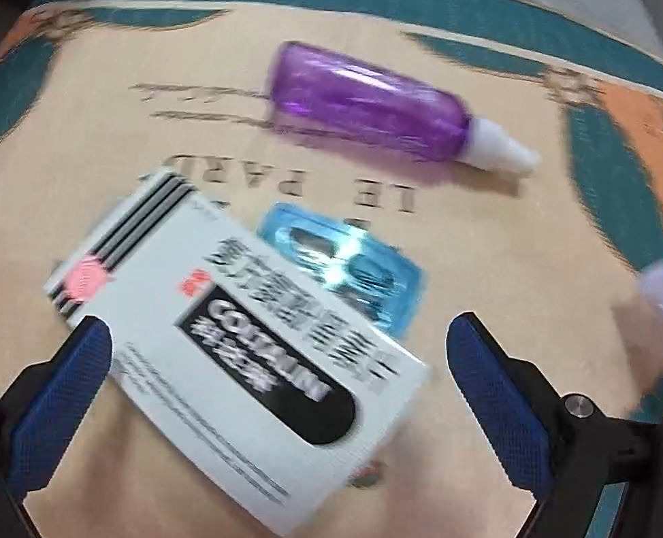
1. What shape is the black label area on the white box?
A long strip with one rounded end
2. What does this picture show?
A gripper is held open over a patterned tan and teal cloth on which lie a white printed box, a shiny blue blister pack and a purple bottle with a white top.
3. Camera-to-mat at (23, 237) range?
154 millimetres
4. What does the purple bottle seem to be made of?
It seems to be made of translucent plastic.
